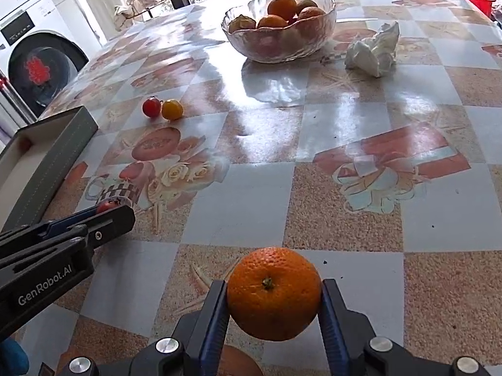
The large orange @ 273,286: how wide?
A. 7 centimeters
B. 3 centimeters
B. 3 centimeters
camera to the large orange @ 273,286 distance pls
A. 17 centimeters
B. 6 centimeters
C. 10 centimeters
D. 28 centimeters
C. 10 centimeters
